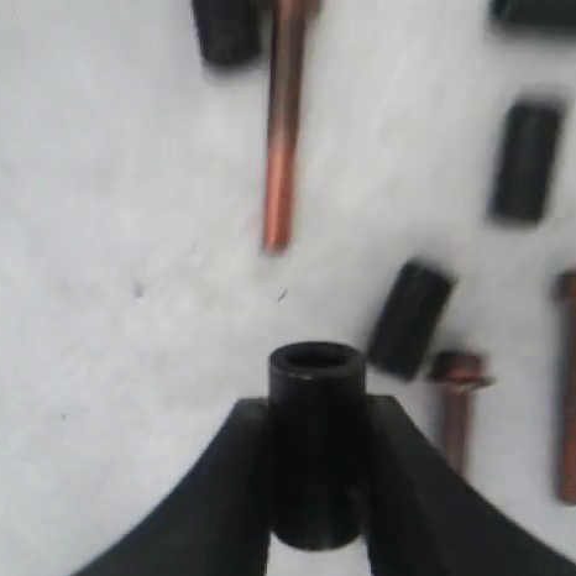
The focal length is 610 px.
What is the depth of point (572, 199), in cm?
24.5
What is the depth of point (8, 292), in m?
0.203
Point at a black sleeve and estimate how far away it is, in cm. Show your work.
Position in the image: (315, 462)
Opposite edges: (318, 341), (318, 550)
Span in pixels = 550 - 341 = 209 px
Real span: about 3.6 cm
Depth = focal length * real span / span in pixels = 610 * 3.6 / 209 = 10.5 cm
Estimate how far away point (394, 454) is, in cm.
9.1
